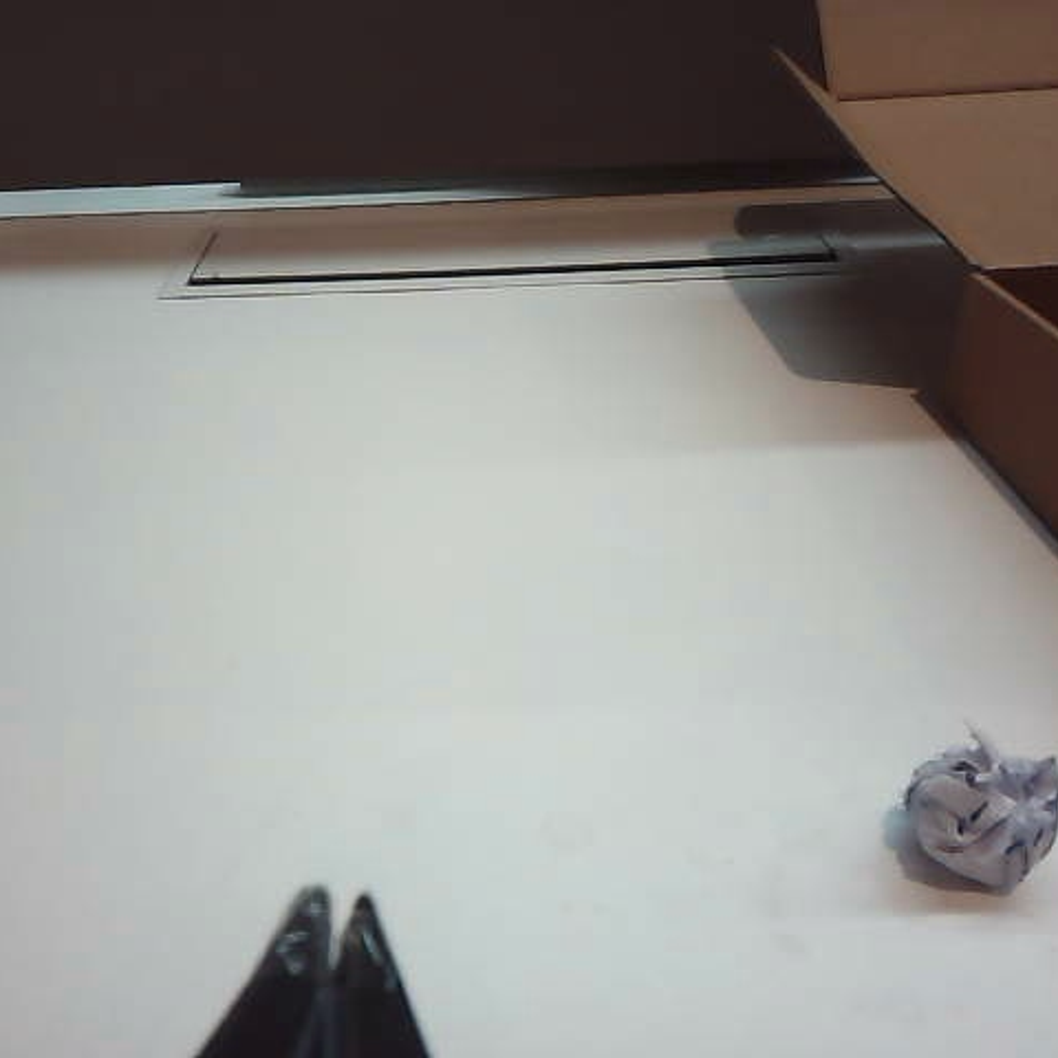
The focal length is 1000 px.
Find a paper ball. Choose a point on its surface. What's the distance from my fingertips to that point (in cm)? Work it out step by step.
Where the fingertips would meet: at (337, 932), depth ≈ 9.5 cm
Paper ball: at (984, 816), depth ≈ 23.3 cm
Forward = object depth - fingertip depth = 23.3 - 9.5 = 13.8 cm
Right of the fingertips ≈ 13.6 cm
Down from the fingertips ≈ 2.8 cm
Distance = √(forward² + right² + down²) = √(13.8² + 13.6² + 2.8²) = 19.6 cm
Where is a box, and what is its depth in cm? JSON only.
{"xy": [1034, 419], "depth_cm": 35.8}
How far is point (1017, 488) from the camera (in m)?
0.37
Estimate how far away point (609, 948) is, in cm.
23.2
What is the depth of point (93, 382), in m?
0.49
